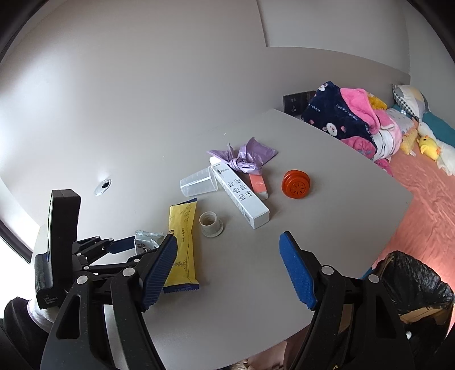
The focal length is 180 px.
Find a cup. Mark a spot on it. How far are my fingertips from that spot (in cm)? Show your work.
Where the fingertips would meet: at (229, 239), depth ~ 12.9 cm
Cup: at (202, 181), depth ~ 28.5 cm
Ahead = object depth - fingertip depth = 28.5 - 12.9 = 15.6 cm
Right of the fingertips ~ -4.2 cm
Down from the fingertips ~ -5.3 cm
Distance = sqrt(ahead**2 + right**2 + down**2) = sqrt(15.6**2 + (-4.2)**2 + (-5.3)**2) = 17.0 cm
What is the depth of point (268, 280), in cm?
18.4
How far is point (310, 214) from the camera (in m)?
0.234
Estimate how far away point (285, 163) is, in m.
0.321
